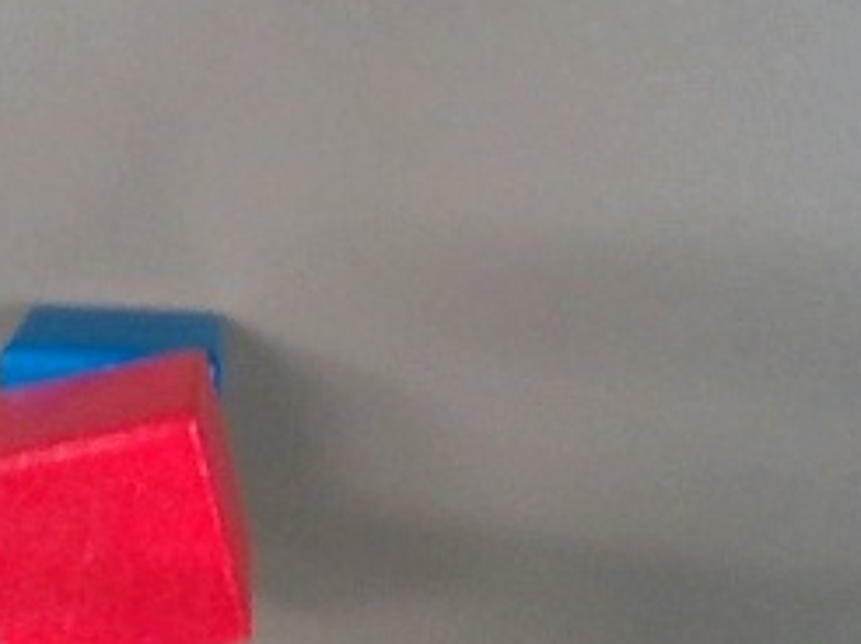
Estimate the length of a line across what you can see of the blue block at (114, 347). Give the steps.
True size ≈ 5.0 cm
Edge pixels: (9, 346), (222, 349)
Size in the image = √((222 - 9)² + (349 - 346)²) = 213 px
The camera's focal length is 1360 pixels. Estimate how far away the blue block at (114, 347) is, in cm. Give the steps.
Depth = focal length · true size / size in the image = 1360 · 5.0 / 213 = 31.9 cm
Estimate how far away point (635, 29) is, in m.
0.336
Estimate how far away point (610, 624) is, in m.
0.366
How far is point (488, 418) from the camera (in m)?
0.355
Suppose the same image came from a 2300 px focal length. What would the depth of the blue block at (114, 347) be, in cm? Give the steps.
Depth = focal length · true size / size in the image = 2300 · 5.0 / 213 = 54.0 cm
